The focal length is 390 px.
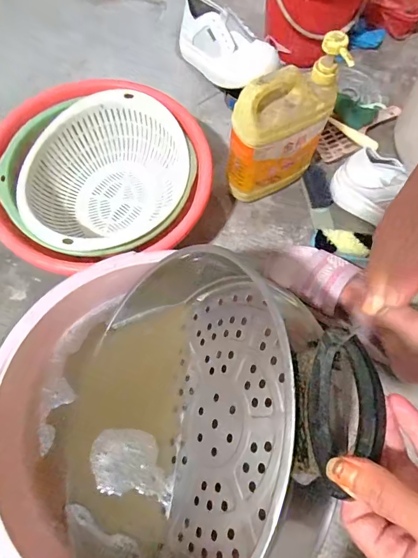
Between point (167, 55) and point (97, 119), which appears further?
point (167, 55)

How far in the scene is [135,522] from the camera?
41.4 centimetres

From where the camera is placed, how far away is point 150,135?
62.4 cm

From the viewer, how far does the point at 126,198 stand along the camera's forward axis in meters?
0.629

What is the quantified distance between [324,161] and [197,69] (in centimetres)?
30.6

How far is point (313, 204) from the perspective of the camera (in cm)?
67.3

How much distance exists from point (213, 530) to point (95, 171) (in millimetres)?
542

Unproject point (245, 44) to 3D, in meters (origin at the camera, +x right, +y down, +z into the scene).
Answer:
(0.062, -0.405, 0.682)

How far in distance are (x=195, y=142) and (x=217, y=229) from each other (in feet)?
0.469

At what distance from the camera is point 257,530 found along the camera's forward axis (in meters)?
0.327

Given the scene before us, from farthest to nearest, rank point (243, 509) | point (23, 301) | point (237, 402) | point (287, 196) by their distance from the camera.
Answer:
point (287, 196), point (23, 301), point (237, 402), point (243, 509)

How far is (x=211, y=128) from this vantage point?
73.1 centimetres

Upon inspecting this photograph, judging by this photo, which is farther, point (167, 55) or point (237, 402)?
point (167, 55)

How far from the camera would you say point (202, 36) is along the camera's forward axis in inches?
27.74

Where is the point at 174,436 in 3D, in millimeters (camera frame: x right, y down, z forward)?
(-40, 183, 449)

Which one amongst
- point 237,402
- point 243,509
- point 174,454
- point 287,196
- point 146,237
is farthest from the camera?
point 287,196

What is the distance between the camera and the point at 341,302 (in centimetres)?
54.2

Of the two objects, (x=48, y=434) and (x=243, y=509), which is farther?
(x=48, y=434)

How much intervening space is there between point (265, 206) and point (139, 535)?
1.661 feet

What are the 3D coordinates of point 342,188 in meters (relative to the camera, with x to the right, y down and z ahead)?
(0.222, -0.150, 0.653)

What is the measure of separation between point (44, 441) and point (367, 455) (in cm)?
36.2

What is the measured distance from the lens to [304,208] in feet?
2.208

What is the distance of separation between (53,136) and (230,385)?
0.459 meters
